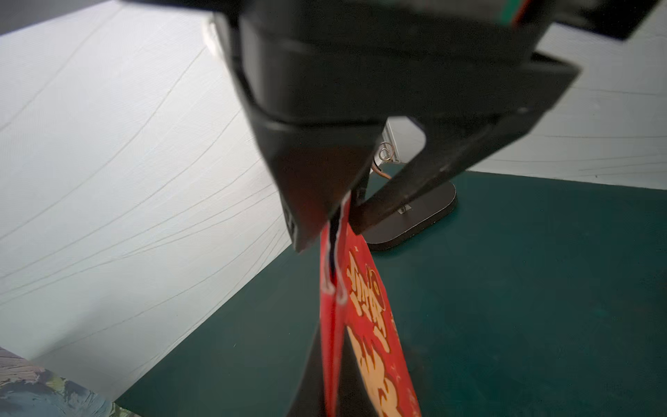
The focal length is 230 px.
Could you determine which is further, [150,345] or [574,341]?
[150,345]

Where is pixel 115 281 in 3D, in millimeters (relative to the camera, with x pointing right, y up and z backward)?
(-395, -140, -430)

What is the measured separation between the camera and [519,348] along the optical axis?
0.248m

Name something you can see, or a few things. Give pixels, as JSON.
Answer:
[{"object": "red paper bag", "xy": [372, 324]}]

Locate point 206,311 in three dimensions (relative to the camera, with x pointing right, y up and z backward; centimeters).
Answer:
(-27.4, -23.2, -52.2)

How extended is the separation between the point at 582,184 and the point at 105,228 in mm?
792

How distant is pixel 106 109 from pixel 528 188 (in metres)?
0.721

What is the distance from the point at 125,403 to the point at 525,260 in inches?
27.36

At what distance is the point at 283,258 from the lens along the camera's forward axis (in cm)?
55.0

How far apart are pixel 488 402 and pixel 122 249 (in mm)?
584

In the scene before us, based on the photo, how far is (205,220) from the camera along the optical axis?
1.647 ft

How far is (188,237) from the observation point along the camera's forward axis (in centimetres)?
48.7

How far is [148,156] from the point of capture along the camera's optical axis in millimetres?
428

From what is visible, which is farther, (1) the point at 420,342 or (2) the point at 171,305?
(2) the point at 171,305

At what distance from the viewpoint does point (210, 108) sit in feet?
1.537

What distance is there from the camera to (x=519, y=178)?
426mm

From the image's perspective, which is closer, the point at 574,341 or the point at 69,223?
the point at 574,341

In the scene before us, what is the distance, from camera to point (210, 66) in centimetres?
45.5
